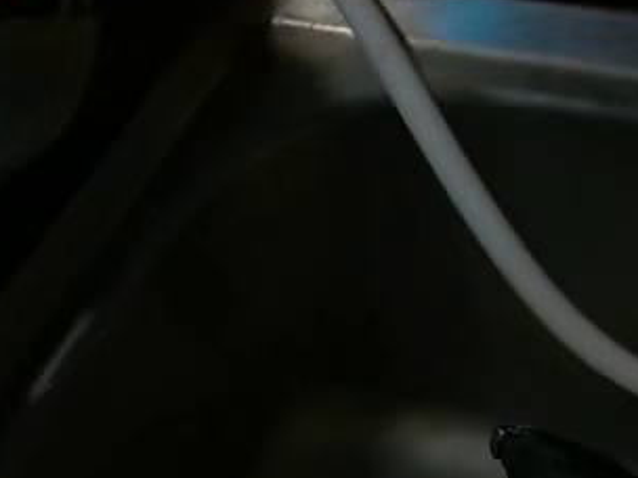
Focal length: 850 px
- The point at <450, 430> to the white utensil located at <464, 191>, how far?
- 14.8 cm.
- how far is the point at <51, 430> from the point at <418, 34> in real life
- 17.7 cm.
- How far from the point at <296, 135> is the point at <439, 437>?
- 17.2 cm.
